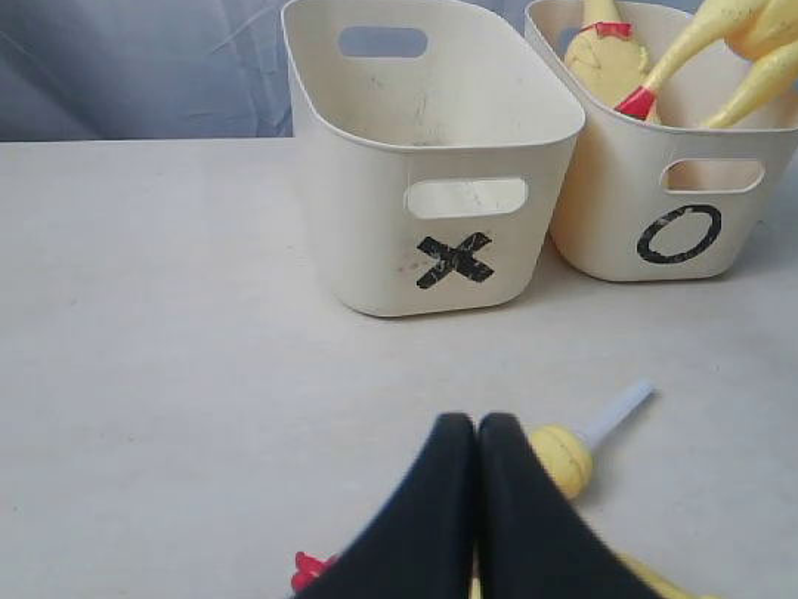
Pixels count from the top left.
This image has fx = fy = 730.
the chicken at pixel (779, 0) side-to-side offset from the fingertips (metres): right by 0.193
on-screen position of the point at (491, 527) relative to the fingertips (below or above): below
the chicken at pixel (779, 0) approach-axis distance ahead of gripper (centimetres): 39.5
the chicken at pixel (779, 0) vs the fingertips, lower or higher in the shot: higher
